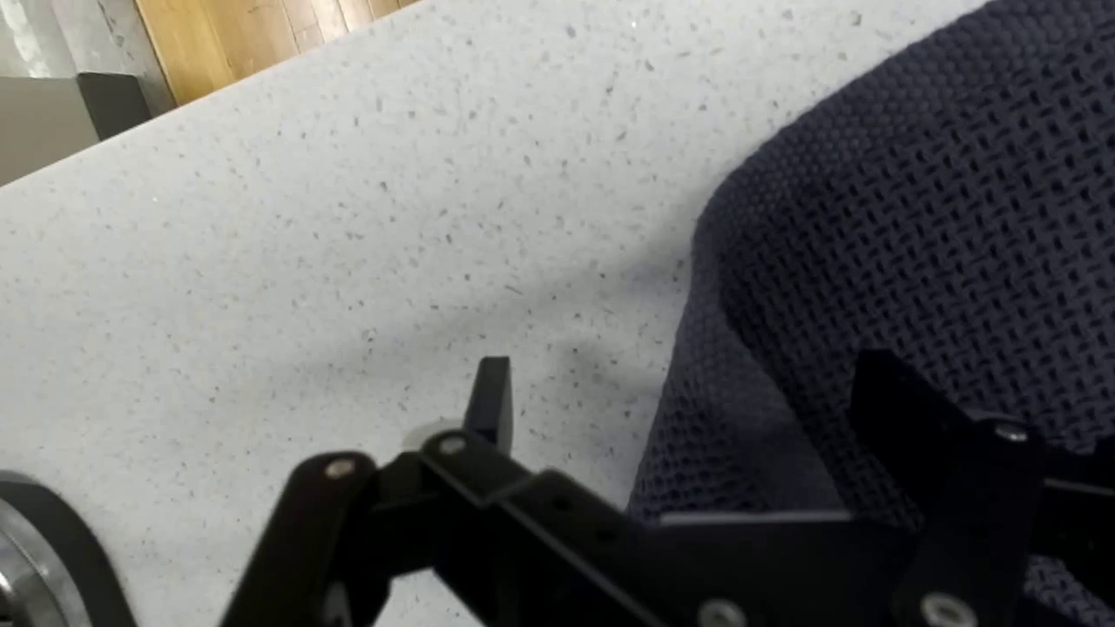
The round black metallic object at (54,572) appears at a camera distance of 11.9 inches.
